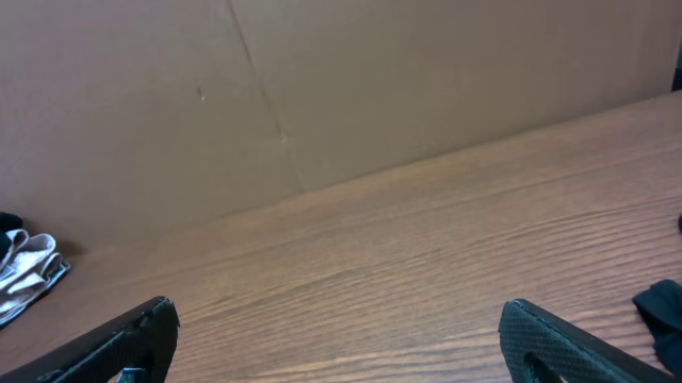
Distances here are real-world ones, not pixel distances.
> How far is it from pixel (406, 310) over to pixel (311, 300)? Reply in plain English.
It's about 10.9 cm.
> How far is it from pixel (171, 79) over to pixel (583, 64)? Reply in plain English.
It's about 66.6 cm.
> How far is it from pixel (484, 332) over to pixel (350, 204)? Reply in plain English.
It's about 30.7 cm.
> What distance is pixel (583, 64) from the camera at? Reply in plain English.
It's 55.4 cm away.
> Could you check if pixel (171, 79) is closer to the camera than 100 cm?
Yes.
